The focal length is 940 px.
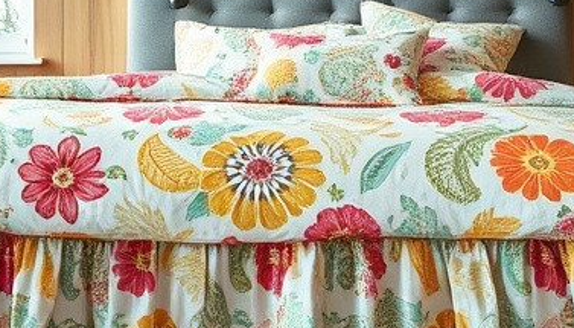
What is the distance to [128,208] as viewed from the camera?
1.95 m

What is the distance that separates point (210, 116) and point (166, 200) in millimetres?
291

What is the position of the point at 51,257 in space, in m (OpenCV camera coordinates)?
(-0.50, 0.20, 1.99)

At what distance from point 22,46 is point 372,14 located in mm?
1548

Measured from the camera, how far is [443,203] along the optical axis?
1956mm

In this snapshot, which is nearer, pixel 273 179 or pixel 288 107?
pixel 273 179

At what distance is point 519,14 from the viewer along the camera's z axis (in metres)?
3.86

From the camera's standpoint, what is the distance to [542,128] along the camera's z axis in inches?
82.1

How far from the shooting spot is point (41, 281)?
1.97 meters

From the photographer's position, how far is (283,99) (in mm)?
2723

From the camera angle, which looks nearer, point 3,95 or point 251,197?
point 251,197

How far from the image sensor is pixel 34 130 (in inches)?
80.5

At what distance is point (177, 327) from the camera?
203cm

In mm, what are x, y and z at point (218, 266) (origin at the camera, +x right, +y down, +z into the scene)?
(-147, 215, 2022)

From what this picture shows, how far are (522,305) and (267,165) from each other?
1.99ft

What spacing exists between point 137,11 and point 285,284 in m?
2.12

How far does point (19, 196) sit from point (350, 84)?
1106 millimetres

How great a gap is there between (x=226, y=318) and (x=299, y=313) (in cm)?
17

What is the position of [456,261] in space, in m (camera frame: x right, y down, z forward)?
(0.35, 0.20, 2.01)

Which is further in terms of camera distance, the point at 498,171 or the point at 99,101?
the point at 99,101

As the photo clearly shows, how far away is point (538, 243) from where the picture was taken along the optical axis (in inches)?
79.9
